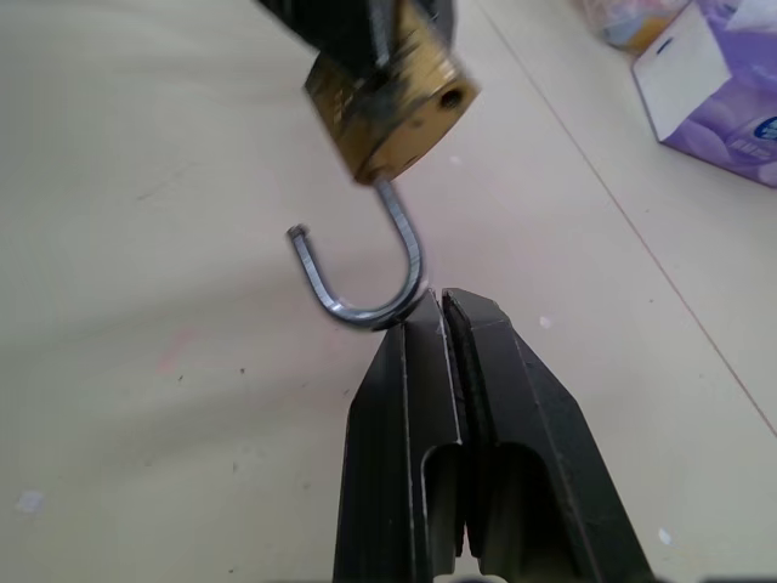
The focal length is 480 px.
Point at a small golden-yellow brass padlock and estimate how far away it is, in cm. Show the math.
Position in the image: (384, 122)
Opposite edges: (332, 135), (449, 50)
Apparent size = √((449 - 332)² + (135 - 50)²) = 145 px
Physical size ≈ 2.6 cm
Depth = focal length · physical size / apparent size = 480 · 2.6 / 145 = 8.6 cm
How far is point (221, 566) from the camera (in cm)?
11.9
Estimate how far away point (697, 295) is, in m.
0.259
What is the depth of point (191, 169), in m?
0.183
